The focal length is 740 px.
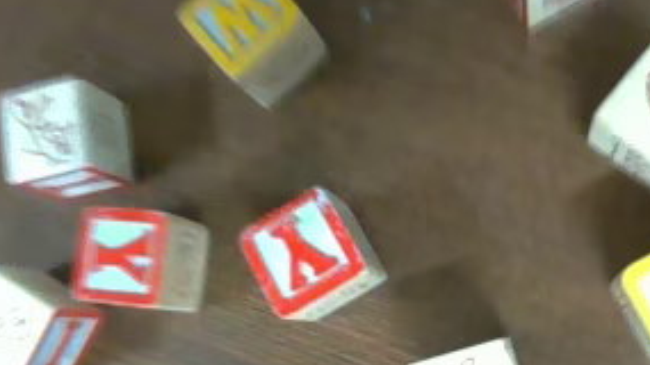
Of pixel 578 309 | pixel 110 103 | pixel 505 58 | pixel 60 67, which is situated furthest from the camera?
pixel 60 67

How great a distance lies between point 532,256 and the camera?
235mm

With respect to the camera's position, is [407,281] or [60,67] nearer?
[407,281]

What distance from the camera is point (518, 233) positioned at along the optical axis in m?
0.24

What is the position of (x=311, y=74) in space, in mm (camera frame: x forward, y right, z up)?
(270, -4, 38)

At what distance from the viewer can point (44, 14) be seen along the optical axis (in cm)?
30.6

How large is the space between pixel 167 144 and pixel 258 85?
0.05 m

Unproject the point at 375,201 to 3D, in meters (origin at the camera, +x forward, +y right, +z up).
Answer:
(0.253, 0.018, -0.007)

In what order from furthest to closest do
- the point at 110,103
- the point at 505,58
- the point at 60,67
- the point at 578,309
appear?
1. the point at 60,67
2. the point at 110,103
3. the point at 505,58
4. the point at 578,309

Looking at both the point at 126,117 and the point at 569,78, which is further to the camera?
the point at 126,117

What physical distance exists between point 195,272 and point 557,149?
0.13m

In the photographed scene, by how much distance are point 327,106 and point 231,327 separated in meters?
0.08

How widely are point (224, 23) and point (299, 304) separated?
9.3cm

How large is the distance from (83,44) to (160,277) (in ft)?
0.36

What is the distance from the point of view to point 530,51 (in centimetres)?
25.0

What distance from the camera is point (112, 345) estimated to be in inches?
10.52

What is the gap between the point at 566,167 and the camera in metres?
0.24

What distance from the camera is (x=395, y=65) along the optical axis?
0.859ft

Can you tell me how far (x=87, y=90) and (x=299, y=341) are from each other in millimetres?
111

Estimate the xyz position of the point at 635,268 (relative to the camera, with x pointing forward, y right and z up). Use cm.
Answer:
(19.6, 8.5, -2.3)

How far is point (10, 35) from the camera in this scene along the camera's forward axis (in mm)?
309

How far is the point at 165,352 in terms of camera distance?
10.29 inches

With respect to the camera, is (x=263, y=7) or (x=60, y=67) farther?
(x=60, y=67)
